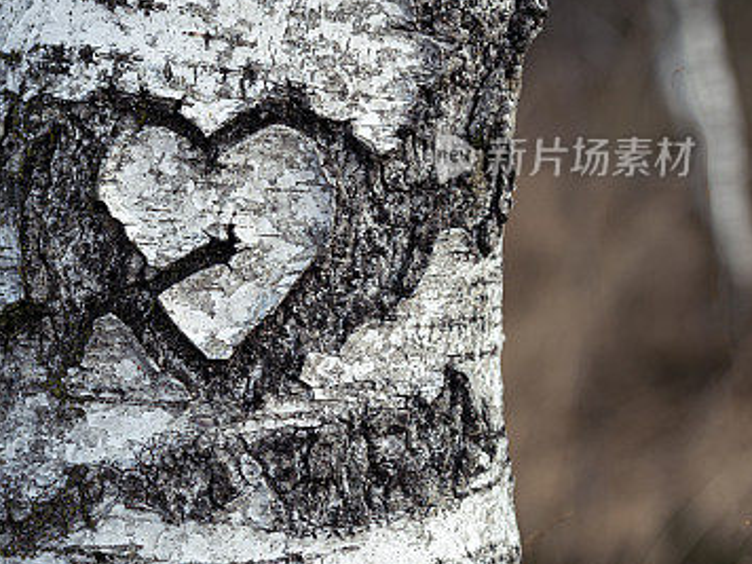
- breadth of the carved heart shape (cm): 9.5
